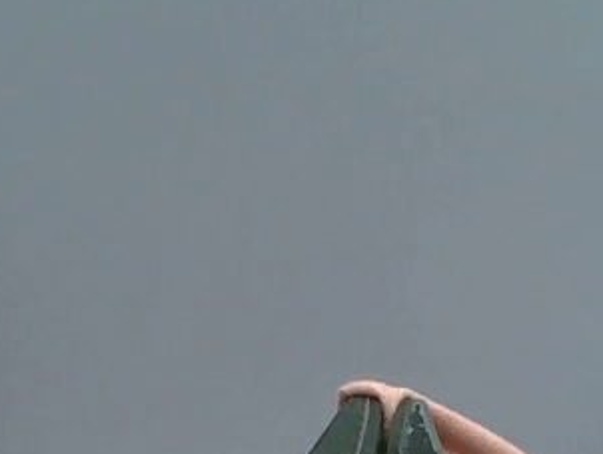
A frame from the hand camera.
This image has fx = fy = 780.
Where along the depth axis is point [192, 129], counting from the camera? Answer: 26.9 inches
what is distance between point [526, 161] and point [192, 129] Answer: 13.2 inches
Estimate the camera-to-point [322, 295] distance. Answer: 30.2 inches
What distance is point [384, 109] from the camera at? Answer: 28.6 inches
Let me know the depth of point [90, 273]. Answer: 27.4 inches
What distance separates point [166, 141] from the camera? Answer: 26.8 inches
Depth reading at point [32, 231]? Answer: 26.5 inches
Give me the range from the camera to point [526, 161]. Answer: 31.0 inches
